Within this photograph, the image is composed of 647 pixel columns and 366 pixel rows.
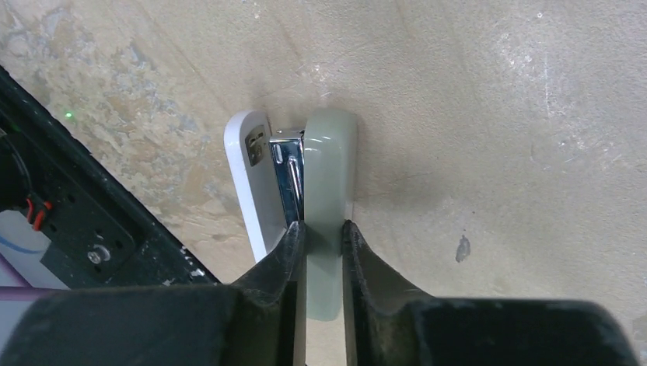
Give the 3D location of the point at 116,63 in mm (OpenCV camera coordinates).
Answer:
(-105, -61, 173)

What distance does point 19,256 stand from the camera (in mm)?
275

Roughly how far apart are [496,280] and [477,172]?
57 mm

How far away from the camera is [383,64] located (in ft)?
0.434

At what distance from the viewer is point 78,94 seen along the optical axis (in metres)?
0.190

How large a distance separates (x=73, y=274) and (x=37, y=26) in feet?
0.586

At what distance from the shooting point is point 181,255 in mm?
218

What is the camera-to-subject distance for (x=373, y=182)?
0.155 metres

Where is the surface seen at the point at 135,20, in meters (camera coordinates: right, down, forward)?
(-0.088, -0.076, 0.159)

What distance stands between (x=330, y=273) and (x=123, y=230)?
0.144 meters

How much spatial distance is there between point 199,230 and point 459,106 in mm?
160

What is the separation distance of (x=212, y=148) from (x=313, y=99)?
63 millimetres

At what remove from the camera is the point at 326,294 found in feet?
0.495

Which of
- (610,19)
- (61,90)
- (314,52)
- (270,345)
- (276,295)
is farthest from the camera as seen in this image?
(61,90)

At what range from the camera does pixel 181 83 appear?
166mm

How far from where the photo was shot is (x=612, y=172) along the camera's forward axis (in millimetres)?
122

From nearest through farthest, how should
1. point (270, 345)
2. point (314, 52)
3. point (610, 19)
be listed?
point (270, 345), point (610, 19), point (314, 52)

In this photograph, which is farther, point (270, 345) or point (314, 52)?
point (314, 52)

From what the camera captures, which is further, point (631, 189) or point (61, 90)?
point (61, 90)

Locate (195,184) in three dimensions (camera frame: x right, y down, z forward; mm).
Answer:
(-72, 1, 191)

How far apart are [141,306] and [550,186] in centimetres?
14.7

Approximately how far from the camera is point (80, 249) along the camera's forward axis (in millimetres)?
236

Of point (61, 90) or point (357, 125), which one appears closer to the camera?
point (357, 125)
